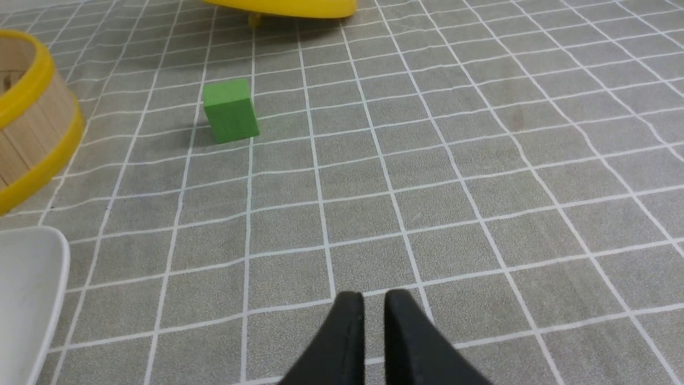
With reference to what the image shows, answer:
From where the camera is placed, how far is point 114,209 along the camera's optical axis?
338mm

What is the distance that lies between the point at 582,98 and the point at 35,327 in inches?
15.70

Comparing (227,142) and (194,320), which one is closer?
(194,320)

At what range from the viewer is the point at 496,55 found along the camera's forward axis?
44.8cm

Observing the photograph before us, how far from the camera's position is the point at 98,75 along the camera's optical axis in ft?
1.65

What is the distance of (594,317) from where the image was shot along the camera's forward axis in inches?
9.52

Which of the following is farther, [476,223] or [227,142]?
[227,142]

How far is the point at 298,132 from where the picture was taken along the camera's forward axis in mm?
389

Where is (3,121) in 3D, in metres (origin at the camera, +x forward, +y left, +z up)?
(0.331, 0.238, 0.054)

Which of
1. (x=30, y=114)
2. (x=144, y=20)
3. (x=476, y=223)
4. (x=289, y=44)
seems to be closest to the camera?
(x=476, y=223)

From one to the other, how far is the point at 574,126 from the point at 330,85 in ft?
0.68

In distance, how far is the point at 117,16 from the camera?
0.62 meters

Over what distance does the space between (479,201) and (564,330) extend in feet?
0.32

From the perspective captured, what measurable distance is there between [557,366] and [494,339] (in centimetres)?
3.0

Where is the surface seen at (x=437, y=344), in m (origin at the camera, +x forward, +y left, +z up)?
(0.088, -0.016, -0.026)

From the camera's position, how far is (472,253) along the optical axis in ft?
0.92

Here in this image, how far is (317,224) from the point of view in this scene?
30.9 cm

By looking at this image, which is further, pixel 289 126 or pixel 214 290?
pixel 289 126

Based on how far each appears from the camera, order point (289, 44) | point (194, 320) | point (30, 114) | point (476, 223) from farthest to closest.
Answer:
point (289, 44) → point (30, 114) → point (476, 223) → point (194, 320)

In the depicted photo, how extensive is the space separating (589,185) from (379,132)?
6.01 inches

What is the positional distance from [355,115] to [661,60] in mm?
266

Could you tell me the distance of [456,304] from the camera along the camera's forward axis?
0.26 m

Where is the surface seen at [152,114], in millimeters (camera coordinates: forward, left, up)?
(431, 177, 77)
